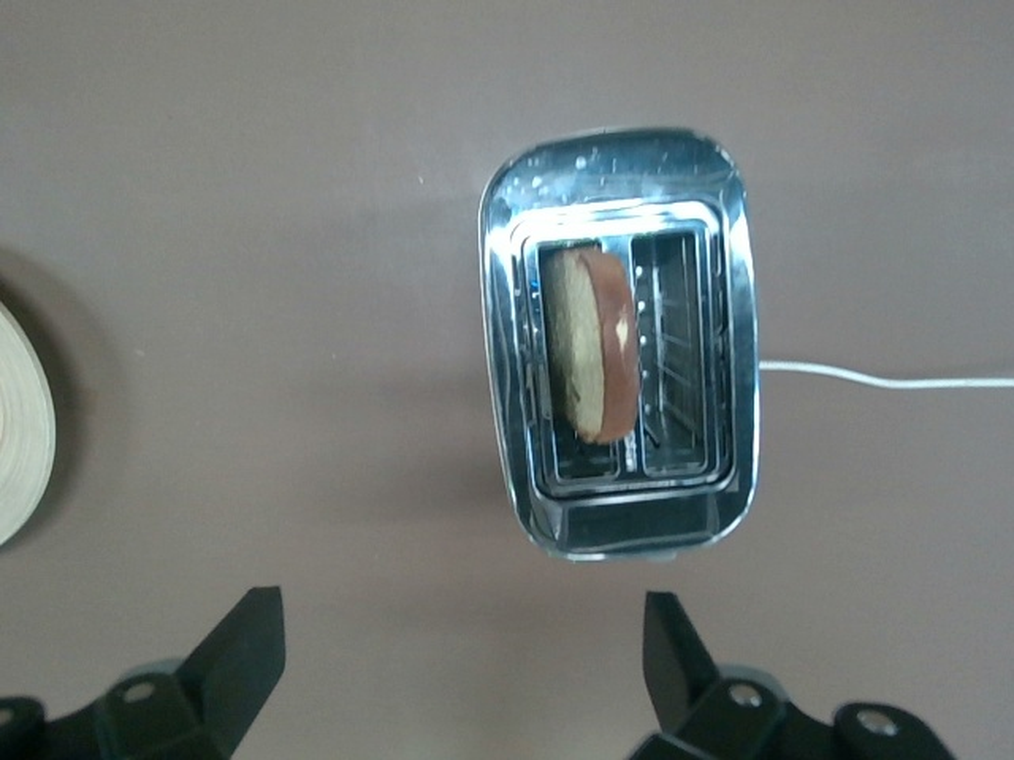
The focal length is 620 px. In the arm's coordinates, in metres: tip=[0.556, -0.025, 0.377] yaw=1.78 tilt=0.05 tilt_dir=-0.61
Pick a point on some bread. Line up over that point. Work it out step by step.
Bread: at (587, 288)
Going straight down, the gripper lands at: (500, 433)
Gap right in the picture: about 0.047 m
Gap up in the picture: about 0.083 m
Picture right, in the arm's axes = (cos(yaw), sin(yaw)) = (cos(1.78), sin(1.78)) = (-0.208, 0.978)
Picture up, in the arm's axes = (-sin(yaw), cos(yaw)) = (-0.978, -0.208)
Move = gap right * picture right + gap up * picture up = 0.047 * (-0.208, 0.978) + 0.083 * (-0.978, -0.208) = (-0.091, 0.029) m
New position = tip + move = (0.556, -0.025) + (-0.091, 0.029) = (0.465, 0.004) m
Length of the move = sqrt((-0.091)^2 + 0.029^2) = 0.096 m
Lined up before moving (within 0.02 m)? 0.096 >= 0.02, so no
